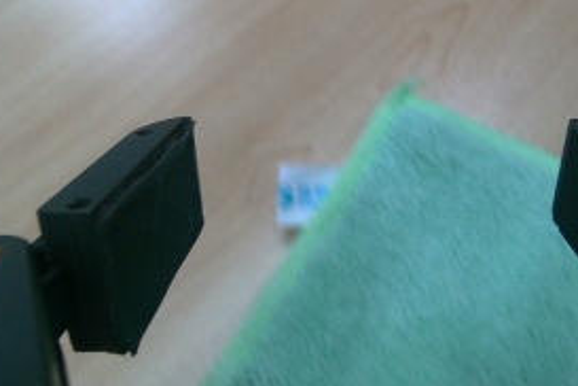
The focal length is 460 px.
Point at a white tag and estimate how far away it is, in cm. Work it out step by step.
Location: (303, 179)
Edges: (304, 225), (309, 166)
Span in pixels = sqrt((309 - 304)^2 + (225 - 166)^2) = 59 px
Actual span ≈ 2.2 cm
Depth = focal length * actual span / span in pixels = 460 * 2.2 / 59 = 17.2 cm
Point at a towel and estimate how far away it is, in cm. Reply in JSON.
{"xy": [432, 304], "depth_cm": 14.8}
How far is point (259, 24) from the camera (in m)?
0.204
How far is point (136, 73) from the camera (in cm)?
19.3
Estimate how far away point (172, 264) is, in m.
0.088
